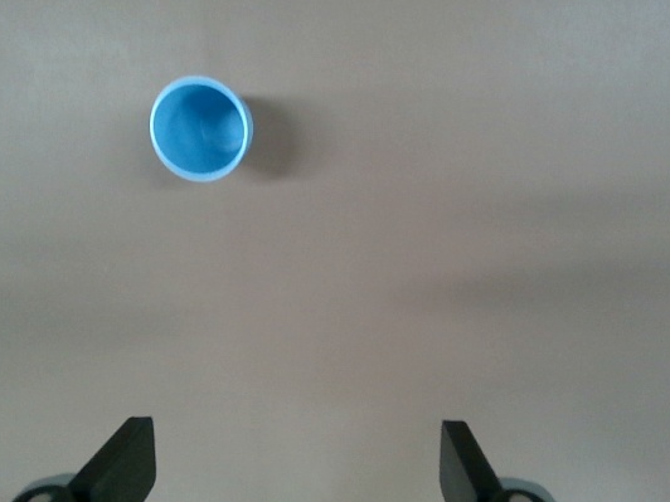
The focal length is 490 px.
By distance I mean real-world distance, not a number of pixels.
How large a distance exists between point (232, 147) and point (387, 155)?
0.16 metres

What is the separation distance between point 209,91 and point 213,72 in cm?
3.9

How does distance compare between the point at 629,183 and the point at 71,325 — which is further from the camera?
the point at 71,325

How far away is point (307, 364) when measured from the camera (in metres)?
0.56

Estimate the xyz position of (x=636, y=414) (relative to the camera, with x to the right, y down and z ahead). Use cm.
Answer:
(35.9, 19.5, 57.4)

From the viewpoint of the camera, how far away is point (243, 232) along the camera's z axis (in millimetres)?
515

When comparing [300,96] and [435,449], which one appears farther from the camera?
[435,449]

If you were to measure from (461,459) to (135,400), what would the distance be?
538 millimetres

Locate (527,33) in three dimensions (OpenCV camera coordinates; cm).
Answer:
(18.2, -20.6, 45.9)

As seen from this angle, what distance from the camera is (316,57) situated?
467mm

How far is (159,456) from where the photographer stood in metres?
0.59

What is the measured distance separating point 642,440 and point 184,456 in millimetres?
558

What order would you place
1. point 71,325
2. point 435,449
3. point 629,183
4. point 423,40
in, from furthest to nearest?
point 435,449, point 71,325, point 629,183, point 423,40

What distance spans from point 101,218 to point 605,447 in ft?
2.10

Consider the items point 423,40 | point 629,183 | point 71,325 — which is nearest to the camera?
point 423,40

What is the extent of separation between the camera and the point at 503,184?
0.50 metres

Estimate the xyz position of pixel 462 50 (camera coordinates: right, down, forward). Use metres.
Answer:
(0.122, -0.191, 0.464)

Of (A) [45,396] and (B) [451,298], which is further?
(A) [45,396]

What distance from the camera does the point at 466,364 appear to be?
1.824 ft

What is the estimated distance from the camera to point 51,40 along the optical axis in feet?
1.52

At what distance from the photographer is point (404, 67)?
1.537 feet

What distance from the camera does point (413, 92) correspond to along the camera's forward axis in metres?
0.47

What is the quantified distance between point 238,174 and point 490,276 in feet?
0.94
